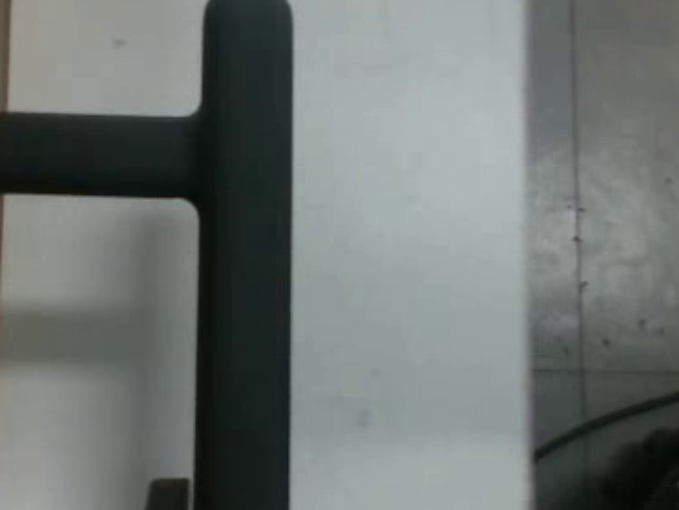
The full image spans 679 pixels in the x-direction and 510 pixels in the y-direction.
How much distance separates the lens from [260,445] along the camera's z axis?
0.14 metres

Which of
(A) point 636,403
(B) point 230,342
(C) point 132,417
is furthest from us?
(A) point 636,403

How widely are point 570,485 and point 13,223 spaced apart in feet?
2.14

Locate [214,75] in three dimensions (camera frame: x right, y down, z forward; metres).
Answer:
(-0.017, -0.025, 0.154)

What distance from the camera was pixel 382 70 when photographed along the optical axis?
266 mm

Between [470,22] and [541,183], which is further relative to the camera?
[541,183]

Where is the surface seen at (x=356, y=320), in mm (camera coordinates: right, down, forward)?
(4, 15, 255)

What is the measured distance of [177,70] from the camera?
10.26 inches

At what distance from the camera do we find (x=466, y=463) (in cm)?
25.1

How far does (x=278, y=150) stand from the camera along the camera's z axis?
15.2 cm

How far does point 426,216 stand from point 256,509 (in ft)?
0.43

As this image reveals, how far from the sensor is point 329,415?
9.84 inches

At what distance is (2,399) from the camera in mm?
240

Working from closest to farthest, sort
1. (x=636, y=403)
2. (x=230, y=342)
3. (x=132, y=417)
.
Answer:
(x=230, y=342) < (x=132, y=417) < (x=636, y=403)

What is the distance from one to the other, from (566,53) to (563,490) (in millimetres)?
338

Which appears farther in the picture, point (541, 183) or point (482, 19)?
point (541, 183)

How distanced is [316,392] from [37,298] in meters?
0.07

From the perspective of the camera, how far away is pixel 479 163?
0.26m

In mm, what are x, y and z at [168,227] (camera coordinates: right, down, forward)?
(-39, -6, 254)

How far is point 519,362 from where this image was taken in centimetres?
25.7

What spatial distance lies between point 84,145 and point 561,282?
734 mm

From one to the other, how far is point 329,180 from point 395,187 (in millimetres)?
15

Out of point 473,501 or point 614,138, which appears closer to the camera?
point 473,501
